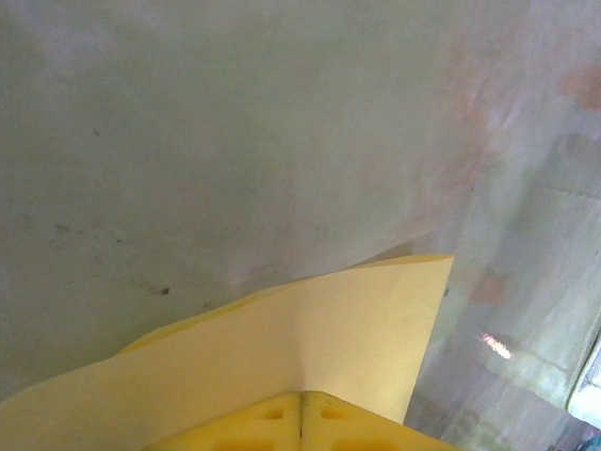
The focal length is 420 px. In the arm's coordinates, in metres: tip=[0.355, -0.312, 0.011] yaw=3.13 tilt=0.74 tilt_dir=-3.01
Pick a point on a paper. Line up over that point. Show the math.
Paper: at (344, 335)
Where the gripper would land: (301, 386)
Error right in the image ≈ 0.010 m
Error up in the image ≈ 0.011 m
Image right, in the arm's axes = (cos(yaw), sin(yaw)) = (cos(3.13), sin(3.13)) = (-1.000, 0.012)
Image up, in the arm's axes = (-sin(yaw), cos(yaw)) = (-0.012, -1.000)
Move = error right × image right + error up × image up = 0.010 × (-1.000, 0.012) + 0.011 × (-0.012, -1.000) = (-0.010, -0.011) m
New position = tip + move = (0.355, -0.312) + (-0.010, -0.011) = (0.345, -0.323) m
Length of the move = √((-0.010)² + (-0.011)²) = 0.015 m
Lined up before moving (within 0.02 m)? 0.015 < 0.02, so yes
